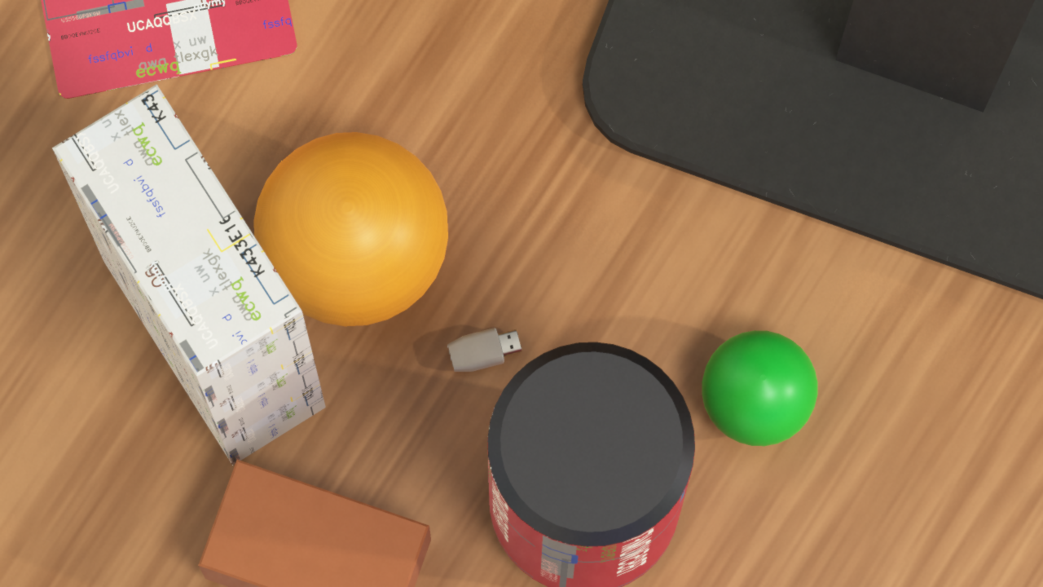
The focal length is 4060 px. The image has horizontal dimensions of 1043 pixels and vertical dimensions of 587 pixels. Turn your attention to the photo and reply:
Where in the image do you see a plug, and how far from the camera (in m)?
(483,349), 1.409 m

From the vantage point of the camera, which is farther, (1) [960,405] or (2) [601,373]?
(1) [960,405]

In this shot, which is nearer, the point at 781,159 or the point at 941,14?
the point at 941,14

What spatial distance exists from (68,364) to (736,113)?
249mm

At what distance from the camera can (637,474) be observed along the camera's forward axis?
1285mm

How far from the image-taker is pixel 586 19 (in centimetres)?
144.2

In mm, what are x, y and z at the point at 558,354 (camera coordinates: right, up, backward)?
(12, -19, -1294)

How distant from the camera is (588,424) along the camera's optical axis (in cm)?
128.8

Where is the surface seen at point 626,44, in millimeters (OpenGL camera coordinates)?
(37, 88, -1430)

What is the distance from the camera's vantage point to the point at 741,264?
1.424 metres

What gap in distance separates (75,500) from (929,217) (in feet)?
1.027

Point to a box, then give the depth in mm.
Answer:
(194, 273), 1251 mm

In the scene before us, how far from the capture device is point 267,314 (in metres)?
1.248

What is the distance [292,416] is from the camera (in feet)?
4.563

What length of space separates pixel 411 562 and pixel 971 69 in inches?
9.97

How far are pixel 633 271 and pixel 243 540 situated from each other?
17.1 centimetres

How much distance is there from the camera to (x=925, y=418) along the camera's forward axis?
1413 mm

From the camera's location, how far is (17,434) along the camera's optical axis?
1411mm
